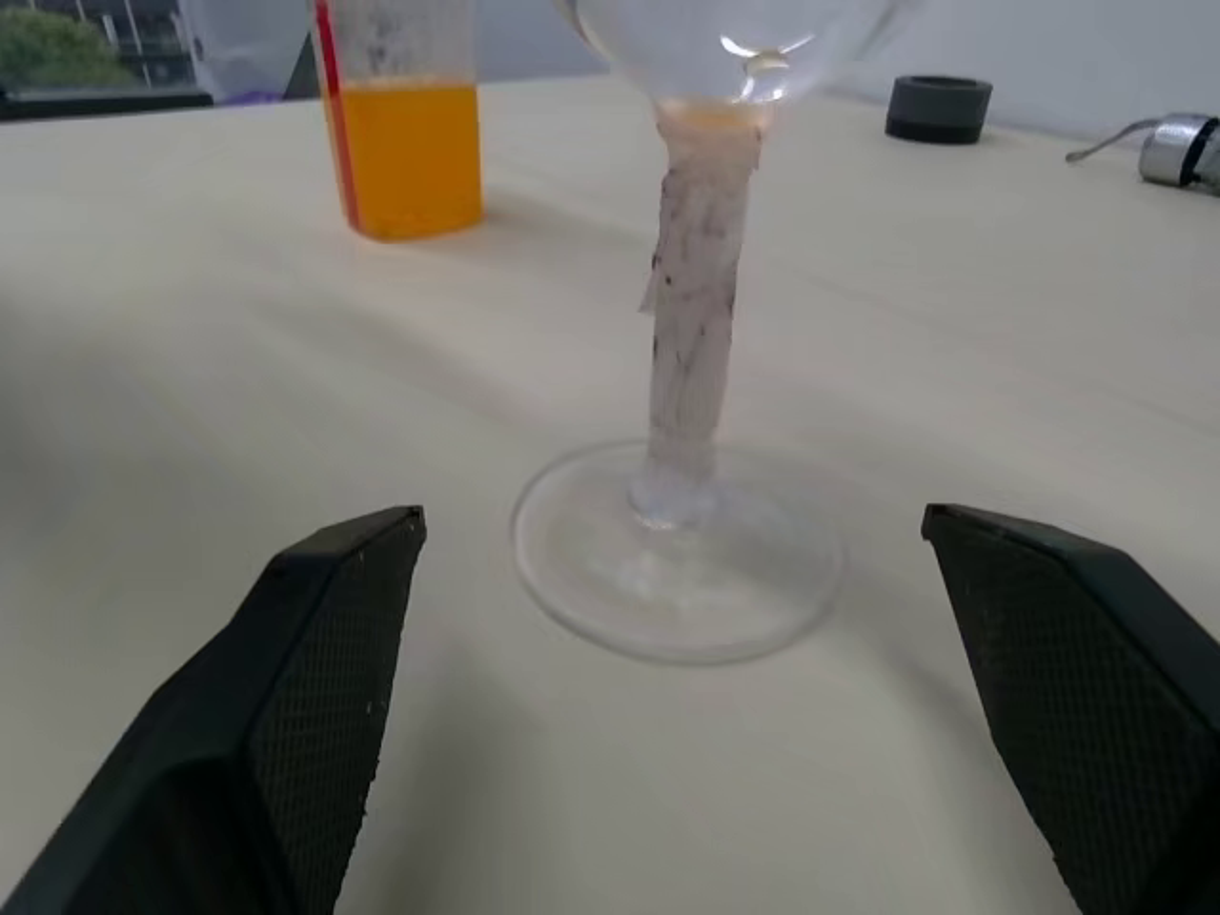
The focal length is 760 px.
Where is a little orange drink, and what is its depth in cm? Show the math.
Position in the image: (395, 58)
Edge pixels: (328, 122), (476, 111)
Size in the image = sqrt((476 - 328)^2 + (122 - 111)^2) = 148 px
Actual size ≈ 6.2 cm
Depth = focal length * actual size / size in the image = 760 * 6.2 / 148 = 31.8 cm
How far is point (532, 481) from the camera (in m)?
0.172
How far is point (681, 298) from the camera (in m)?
0.123
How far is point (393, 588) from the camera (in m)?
0.089
